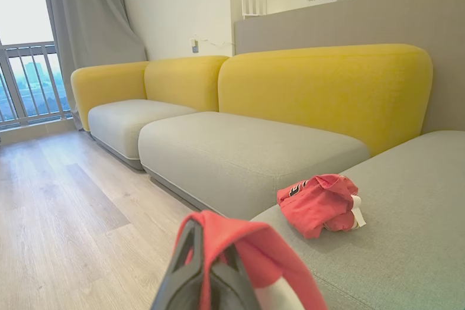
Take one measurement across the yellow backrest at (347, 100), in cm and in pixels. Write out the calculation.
Real size: about 116.3 cm
Opposite edges: (219, 106), (429, 97)
Size in the image = sqrt((429 - 219)^2 + (106 - 97)^2) = 210 px
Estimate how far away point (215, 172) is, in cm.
112.9
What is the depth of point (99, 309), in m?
0.907
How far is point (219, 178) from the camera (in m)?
1.113
